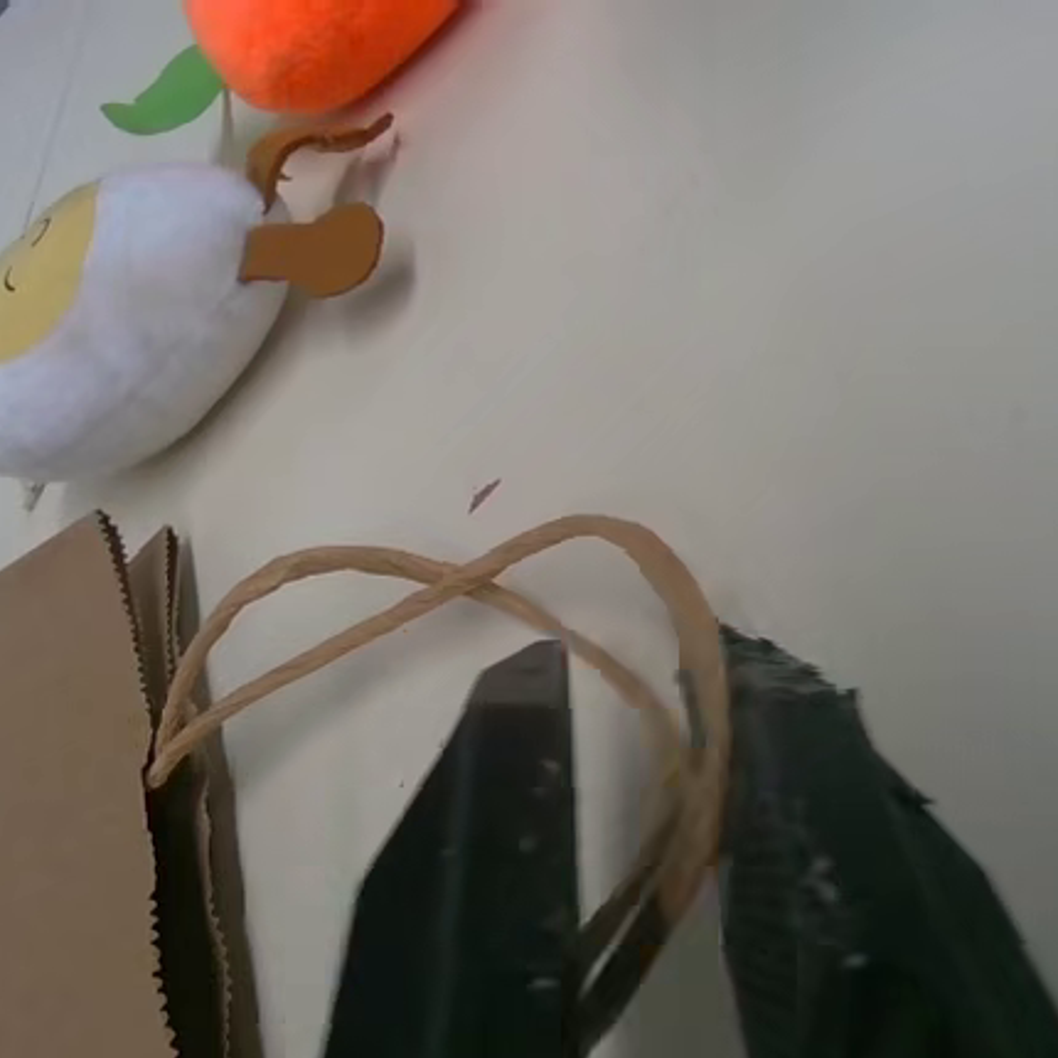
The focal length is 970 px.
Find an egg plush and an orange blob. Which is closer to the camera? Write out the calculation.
Egg plush: at (99, 338), depth ≈ 18.6 cm
Orange blob: at (291, 55), depth ≈ 20.8 cm
Comparison: 18.6 < 20.8
Closer: egg plush
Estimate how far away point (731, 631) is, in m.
0.097
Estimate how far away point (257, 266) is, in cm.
18.6
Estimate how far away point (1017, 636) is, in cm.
9.9
